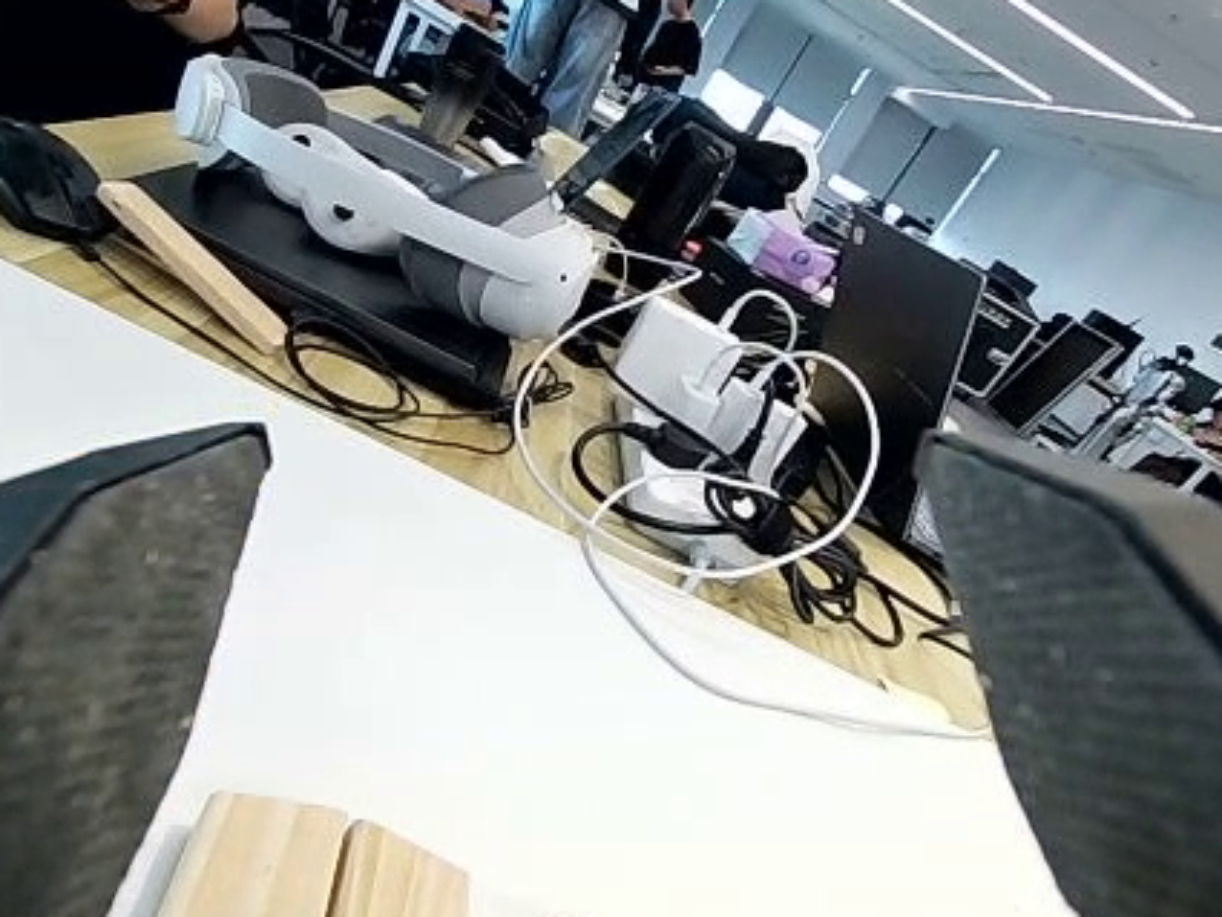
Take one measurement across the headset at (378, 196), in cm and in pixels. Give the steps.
Physical size: about 27.2 cm
Edge pixels: (177, 117), (589, 280)
Apparent size = sqrt((589 - 177)^2 + (280 - 117)^2) = 443 px
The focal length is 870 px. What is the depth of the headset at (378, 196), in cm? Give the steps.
Distance = focal length * physical size / apparent size = 870 * 27.2 / 443 = 53.4 cm
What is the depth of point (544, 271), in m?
0.560
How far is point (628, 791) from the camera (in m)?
0.326
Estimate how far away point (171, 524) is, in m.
0.078
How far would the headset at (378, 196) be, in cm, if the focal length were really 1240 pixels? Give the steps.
Distance = focal length * physical size / apparent size = 1240 * 27.2 / 443 = 76.1 cm
